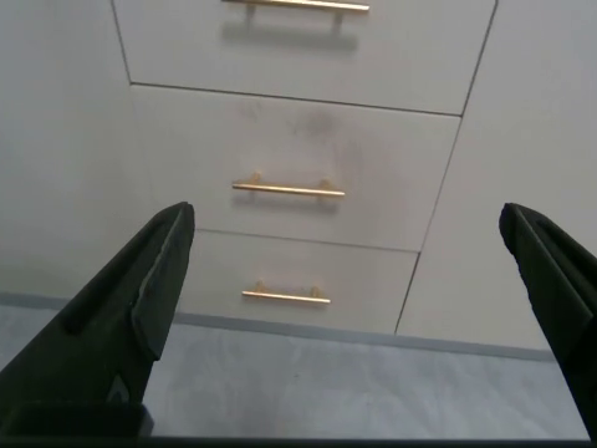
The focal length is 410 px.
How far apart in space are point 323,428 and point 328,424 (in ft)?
0.035

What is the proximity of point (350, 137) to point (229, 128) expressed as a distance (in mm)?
158

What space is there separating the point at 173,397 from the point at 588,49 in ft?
2.576

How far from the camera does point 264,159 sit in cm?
56.3

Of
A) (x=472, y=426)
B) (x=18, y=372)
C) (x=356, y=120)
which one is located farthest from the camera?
(x=472, y=426)

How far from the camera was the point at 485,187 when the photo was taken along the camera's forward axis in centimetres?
55.3

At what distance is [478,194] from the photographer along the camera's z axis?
0.564 metres

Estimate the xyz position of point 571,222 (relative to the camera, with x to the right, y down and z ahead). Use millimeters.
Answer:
(404, -3, 577)

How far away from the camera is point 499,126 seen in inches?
19.39

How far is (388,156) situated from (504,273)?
1.009 feet

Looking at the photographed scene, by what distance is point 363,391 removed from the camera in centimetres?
74.5

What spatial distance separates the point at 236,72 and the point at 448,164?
0.972ft

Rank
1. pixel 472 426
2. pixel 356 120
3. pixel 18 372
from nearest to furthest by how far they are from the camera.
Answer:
pixel 18 372 < pixel 356 120 < pixel 472 426

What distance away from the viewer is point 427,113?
1.619 ft

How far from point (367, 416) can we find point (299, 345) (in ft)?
0.601

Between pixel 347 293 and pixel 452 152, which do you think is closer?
pixel 452 152

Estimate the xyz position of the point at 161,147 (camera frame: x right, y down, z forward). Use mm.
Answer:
(-187, -105, 567)

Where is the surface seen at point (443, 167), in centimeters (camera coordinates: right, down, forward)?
(19.6, -7.6, 53.9)

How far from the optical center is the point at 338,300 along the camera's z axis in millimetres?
756

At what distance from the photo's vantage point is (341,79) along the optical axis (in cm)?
47.6

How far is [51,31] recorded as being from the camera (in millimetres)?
468

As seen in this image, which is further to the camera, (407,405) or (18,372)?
(407,405)

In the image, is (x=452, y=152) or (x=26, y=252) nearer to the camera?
(x=452, y=152)
